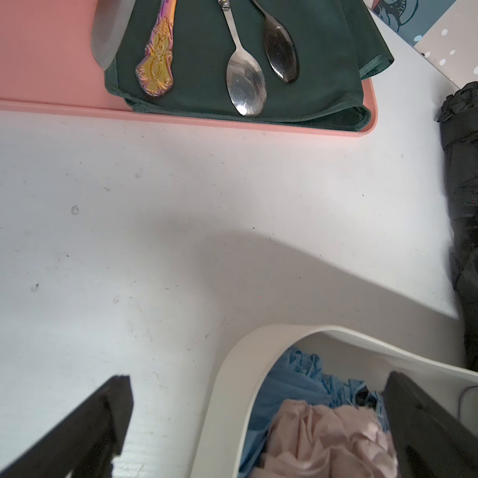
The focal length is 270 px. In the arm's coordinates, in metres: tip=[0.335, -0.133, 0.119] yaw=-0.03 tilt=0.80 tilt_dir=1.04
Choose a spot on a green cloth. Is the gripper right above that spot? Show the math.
Green cloth: at (341, 48)
Where the gripper would land: (193, 341)
Error right in the picture ≈ 0.135 m
Error up in the picture ≈ 0.262 m
Picture right, in the arm's axes = (cos(yaw), sin(yaw)) = (cos(-0.03), sin(-0.03)) = (1.000, -0.030)
Picture up, in the arm's axes = (-sin(yaw), cos(yaw)) = (0.030, 1.000)
Move = error right × picture right + error up × picture up = 0.135 × (1.000, -0.030) + 0.262 × (0.030, 1.000) = (0.143, 0.258) m
Goal = tip + move = (0.335, -0.133) + (0.143, 0.258) = (0.478, 0.125) m
Length of the move = √(0.143² + 0.258²) = 0.295 m
Lined up (within 0.02 m)? 0.295 ≥ 0.02, so no
